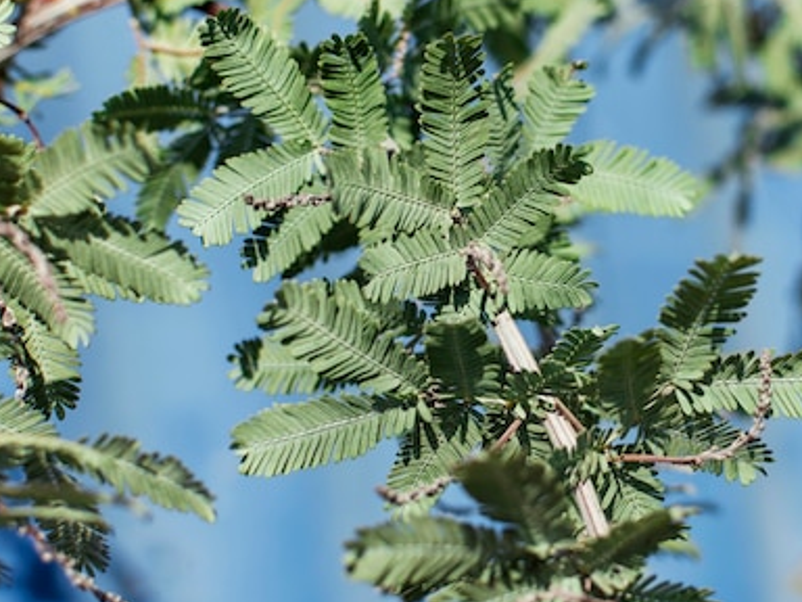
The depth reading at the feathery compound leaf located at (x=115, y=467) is 0.228 m.
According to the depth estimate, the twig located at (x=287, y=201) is 0.251 m from the camera.
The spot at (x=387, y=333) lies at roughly 0.248 m from the camera.
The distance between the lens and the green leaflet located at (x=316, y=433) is 0.246 m.
